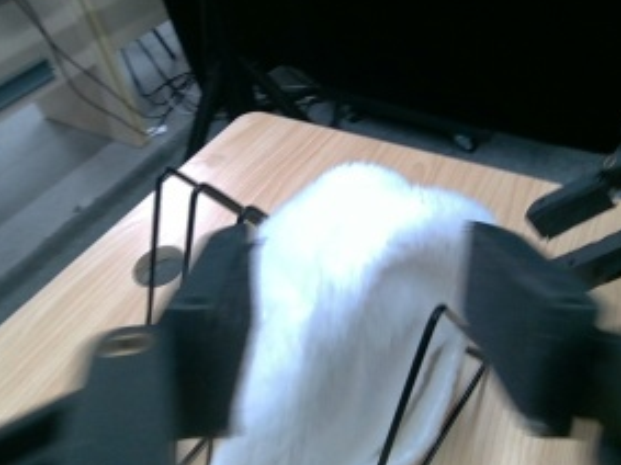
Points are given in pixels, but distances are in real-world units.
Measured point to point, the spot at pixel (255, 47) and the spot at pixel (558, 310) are 68.6in apart.
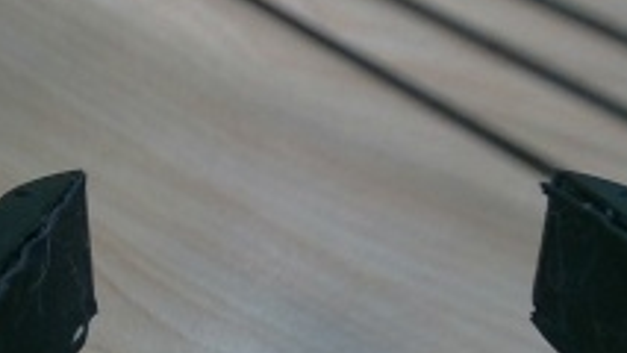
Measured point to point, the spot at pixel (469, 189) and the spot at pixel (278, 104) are 2.3in apart.
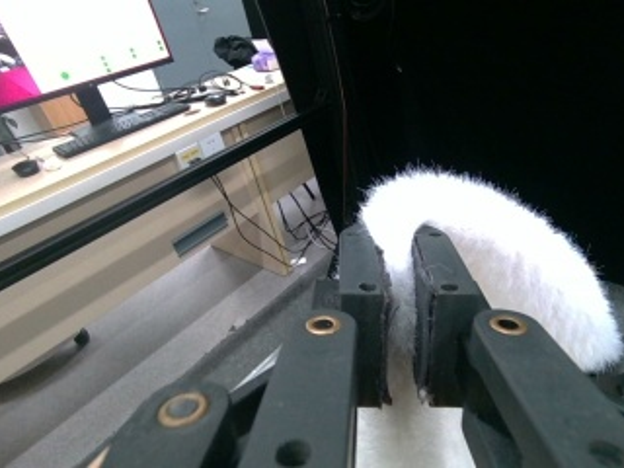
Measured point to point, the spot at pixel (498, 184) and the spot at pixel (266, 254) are 38.2in apart.
